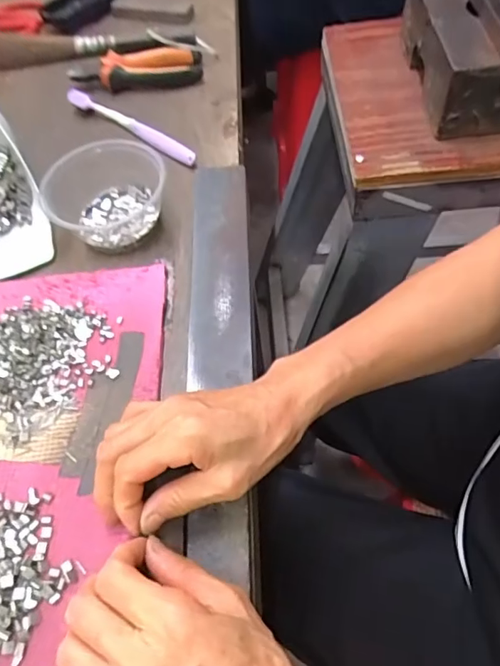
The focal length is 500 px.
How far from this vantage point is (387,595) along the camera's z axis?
422mm

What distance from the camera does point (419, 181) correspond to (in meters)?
0.53

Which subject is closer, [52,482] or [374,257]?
[52,482]

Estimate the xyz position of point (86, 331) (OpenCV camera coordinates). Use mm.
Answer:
(-129, -1, 391)

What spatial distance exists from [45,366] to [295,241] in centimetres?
73.7

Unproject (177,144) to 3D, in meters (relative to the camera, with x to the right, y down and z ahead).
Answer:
(-0.073, -0.190, 0.499)

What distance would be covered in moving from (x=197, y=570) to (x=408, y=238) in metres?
0.47

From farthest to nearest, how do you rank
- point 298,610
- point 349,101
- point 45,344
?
point 349,101, point 298,610, point 45,344

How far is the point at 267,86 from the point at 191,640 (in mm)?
1667

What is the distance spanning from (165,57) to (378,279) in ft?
1.23

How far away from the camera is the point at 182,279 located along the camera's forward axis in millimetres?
425

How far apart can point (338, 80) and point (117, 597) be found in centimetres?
60.2

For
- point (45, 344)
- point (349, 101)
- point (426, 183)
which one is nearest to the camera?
point (45, 344)

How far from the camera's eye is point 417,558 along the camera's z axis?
1.411ft

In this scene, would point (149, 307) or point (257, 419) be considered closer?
point (257, 419)

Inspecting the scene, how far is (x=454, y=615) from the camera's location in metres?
0.41

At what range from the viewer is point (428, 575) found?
0.42m

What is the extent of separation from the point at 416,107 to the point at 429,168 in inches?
4.12

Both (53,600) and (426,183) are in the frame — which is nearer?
(53,600)

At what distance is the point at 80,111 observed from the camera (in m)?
0.55

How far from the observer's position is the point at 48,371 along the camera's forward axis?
37.4 centimetres

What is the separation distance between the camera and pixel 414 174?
0.53 metres

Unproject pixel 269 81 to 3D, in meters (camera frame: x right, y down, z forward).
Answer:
(0.062, -0.803, 1.585)
